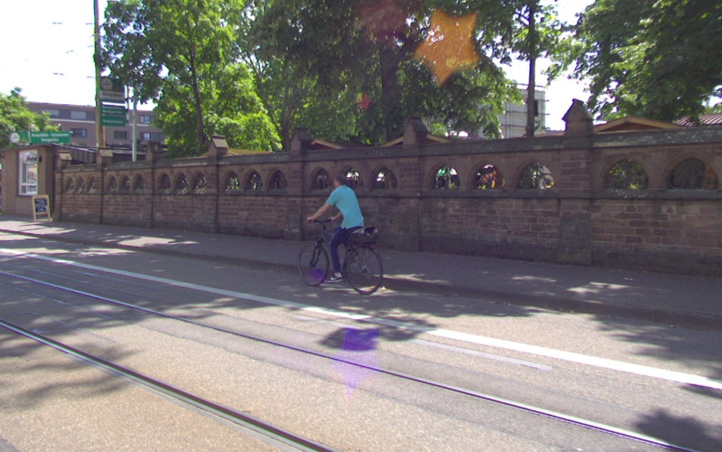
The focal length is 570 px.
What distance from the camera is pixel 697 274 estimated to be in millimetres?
9143

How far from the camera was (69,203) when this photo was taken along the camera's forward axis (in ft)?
74.5

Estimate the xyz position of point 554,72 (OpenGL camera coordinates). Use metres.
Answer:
(10.74, 8.31, -31.96)

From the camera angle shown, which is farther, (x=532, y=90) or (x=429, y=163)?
(x=532, y=90)

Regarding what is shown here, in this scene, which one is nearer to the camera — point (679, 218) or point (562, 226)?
point (679, 218)

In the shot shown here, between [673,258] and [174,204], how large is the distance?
13.9m

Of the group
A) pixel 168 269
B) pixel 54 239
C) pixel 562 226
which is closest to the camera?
pixel 562 226

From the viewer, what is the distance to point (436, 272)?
1011 cm

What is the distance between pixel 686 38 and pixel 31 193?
29134 millimetres

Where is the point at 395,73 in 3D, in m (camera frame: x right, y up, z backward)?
(1.18, 5.10, -19.60)

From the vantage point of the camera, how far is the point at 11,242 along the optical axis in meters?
16.9

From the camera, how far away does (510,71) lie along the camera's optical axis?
19042 mm

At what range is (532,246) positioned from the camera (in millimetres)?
10741

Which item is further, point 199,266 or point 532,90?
point 532,90

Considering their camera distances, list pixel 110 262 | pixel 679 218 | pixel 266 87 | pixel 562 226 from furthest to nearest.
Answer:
pixel 266 87 > pixel 110 262 > pixel 562 226 > pixel 679 218

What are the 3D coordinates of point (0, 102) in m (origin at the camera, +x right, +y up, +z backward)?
(-25.07, 8.30, -38.29)

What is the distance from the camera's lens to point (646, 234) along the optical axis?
31.5ft

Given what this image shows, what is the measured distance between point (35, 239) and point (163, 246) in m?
6.65

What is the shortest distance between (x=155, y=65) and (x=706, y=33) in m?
15.7

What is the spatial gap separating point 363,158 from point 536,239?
4.33 m

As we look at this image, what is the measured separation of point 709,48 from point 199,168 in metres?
13.4

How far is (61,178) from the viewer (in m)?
23.2

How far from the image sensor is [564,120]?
10.2 m
